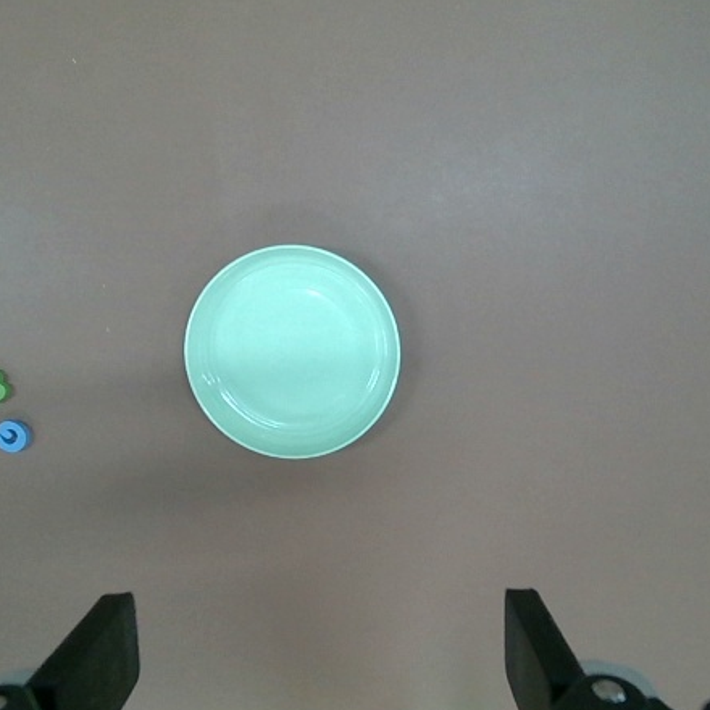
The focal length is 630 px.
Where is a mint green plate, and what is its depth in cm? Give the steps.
Pixel: (291, 349)
Edges: (184, 351), (399, 351)
Span in pixels = 399 - 184 = 215 px
Real span ≈ 19.7 cm
Depth = focal length · real span / span in pixels = 630 · 19.7 / 215 = 57.7 cm
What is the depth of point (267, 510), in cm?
62.7
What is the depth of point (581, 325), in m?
0.587
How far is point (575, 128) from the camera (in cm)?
55.7
